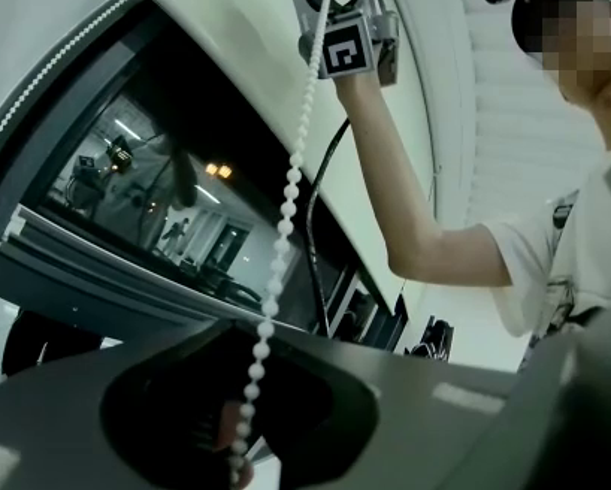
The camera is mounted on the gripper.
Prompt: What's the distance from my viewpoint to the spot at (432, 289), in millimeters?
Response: 2757 mm.

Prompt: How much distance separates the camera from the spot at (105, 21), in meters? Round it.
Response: 0.10 m.

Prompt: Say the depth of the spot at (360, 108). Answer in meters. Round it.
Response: 0.25 m.

